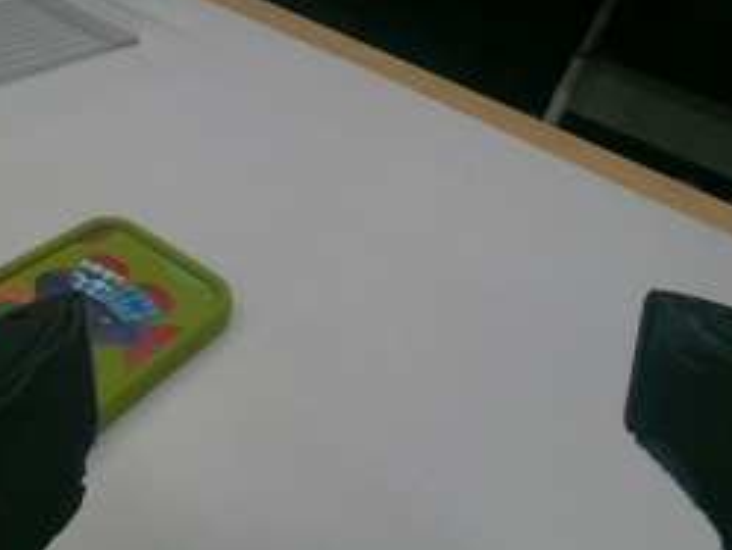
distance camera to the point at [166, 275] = 0.248 m
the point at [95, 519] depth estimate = 0.181 m
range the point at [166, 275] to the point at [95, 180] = 0.086 m
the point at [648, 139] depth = 1.661 m
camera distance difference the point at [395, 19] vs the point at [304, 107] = 1.436 m
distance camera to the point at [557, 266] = 0.347 m
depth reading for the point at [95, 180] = 0.299 m
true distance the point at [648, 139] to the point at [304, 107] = 1.468 m
